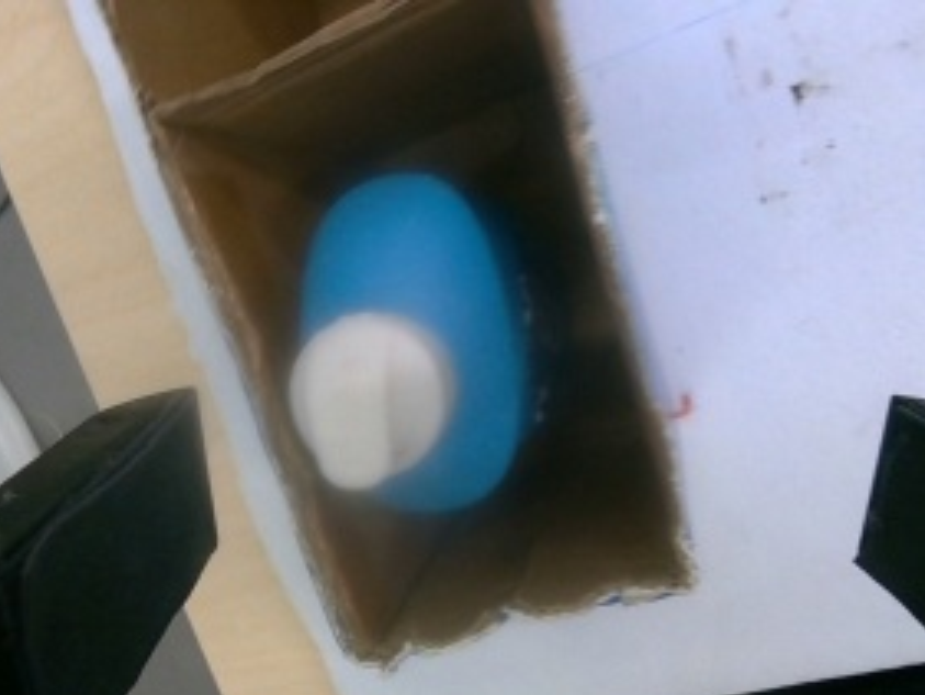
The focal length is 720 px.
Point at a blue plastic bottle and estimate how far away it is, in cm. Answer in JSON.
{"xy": [413, 410], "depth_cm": 13.5}
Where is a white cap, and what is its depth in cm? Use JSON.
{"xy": [373, 373], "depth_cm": 13.2}
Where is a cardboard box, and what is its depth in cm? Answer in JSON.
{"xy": [307, 93], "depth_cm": 18.4}
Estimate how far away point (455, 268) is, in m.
0.16
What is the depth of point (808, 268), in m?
0.29
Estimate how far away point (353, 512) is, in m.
0.20
